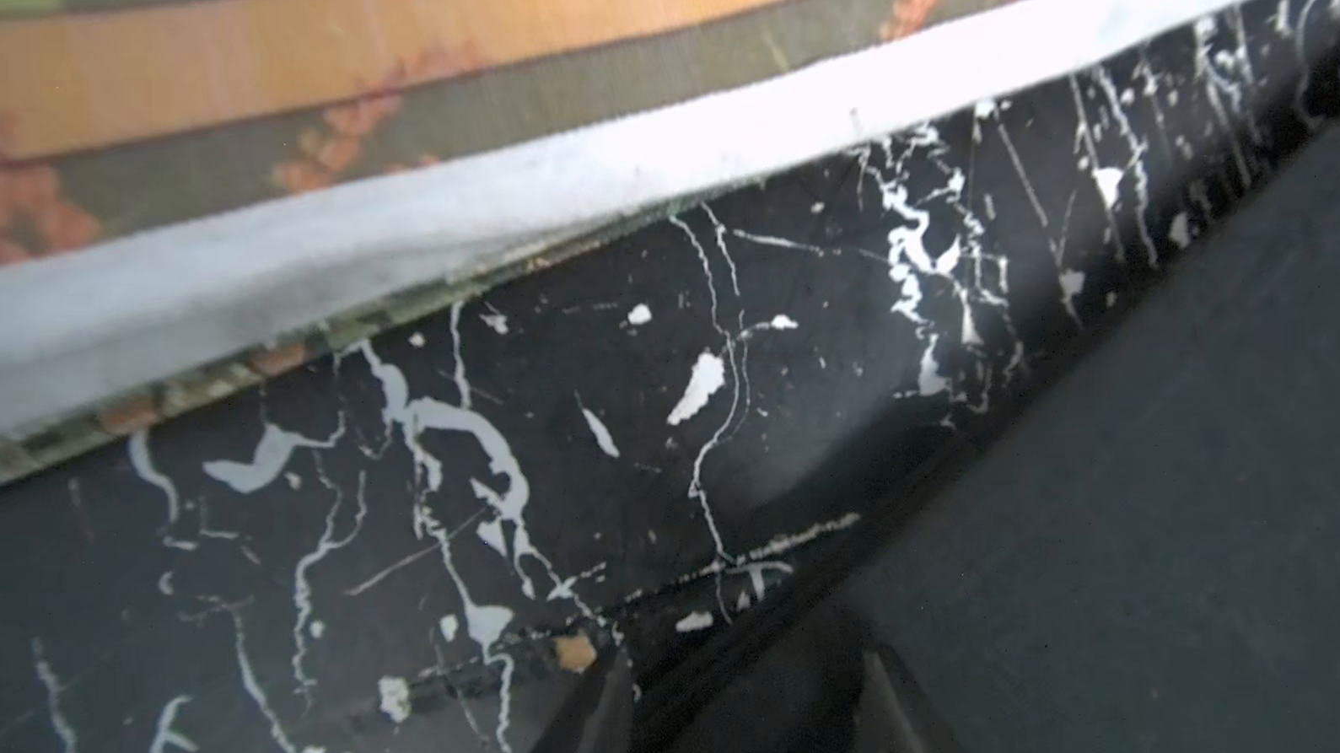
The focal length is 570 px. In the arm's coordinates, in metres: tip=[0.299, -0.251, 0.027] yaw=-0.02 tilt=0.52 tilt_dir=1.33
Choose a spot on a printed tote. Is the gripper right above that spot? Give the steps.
Printed tote: at (397, 40)
Spot straight below the gripper: (743, 643)
Error right in the image ~ -0.055 m
Error up in the image ~ 0.096 m
Image right, in the arm's axes = (cos(yaw), sin(yaw)) = (cos(-0.02), sin(-0.02)) = (1.000, -0.020)
Image up, in the arm's axes = (-sin(yaw), cos(yaw)) = (0.020, 1.000)
Move = error right * image right + error up * image up = -0.055 * (1.000, -0.020) + 0.096 * (0.020, 1.000) = (-0.053, 0.097) m
Goal = tip + move = (0.299, -0.251) + (-0.053, 0.097) = (0.246, -0.154) m
Distance to move = sqrt((-0.053)**2 + 0.097**2) = 0.111 m
Lined up (within 0.02 m)? 0.111 >= 0.02, so no
